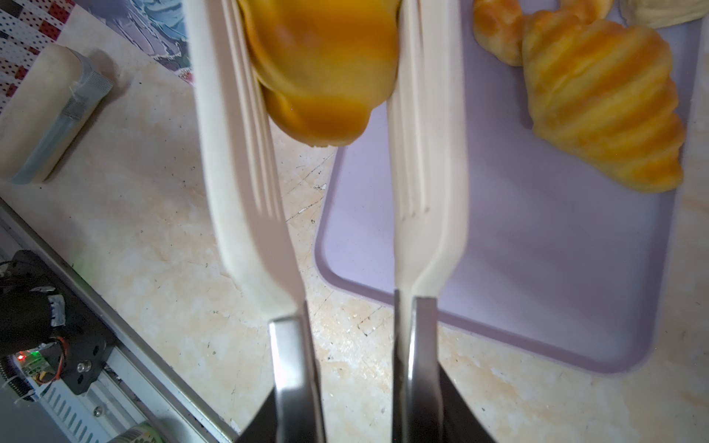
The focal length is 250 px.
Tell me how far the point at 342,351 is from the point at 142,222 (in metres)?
0.282

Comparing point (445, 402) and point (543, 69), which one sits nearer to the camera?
point (445, 402)

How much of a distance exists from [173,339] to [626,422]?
41.5 centimetres

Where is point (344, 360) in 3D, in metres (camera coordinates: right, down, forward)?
(-0.014, 0.127, 0.232)

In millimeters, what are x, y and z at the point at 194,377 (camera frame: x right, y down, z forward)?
(-176, 162, 265)

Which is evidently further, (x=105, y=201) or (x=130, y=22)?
(x=105, y=201)

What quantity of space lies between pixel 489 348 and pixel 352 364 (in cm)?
12.0

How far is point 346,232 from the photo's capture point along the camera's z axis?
243 mm

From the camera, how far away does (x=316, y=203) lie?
25.5 cm

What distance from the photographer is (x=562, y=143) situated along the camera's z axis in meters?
0.188

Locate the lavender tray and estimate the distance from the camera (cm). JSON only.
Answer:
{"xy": [537, 268], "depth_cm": 20.3}

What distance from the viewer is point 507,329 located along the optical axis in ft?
0.668

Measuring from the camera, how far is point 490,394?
8.03 inches

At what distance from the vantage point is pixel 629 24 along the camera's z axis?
204mm

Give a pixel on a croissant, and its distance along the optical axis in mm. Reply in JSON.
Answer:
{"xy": [322, 69], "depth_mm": 69}

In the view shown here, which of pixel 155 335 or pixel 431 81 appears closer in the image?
pixel 431 81

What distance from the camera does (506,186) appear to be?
0.215 metres

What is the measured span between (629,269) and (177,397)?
0.432 metres

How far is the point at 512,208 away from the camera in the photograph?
212 millimetres
